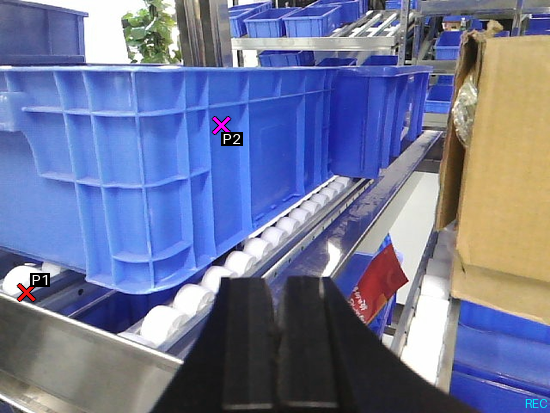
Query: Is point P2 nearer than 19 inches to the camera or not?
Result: yes
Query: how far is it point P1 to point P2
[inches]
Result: 8.4 inches
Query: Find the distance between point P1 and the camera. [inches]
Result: 14.0 inches
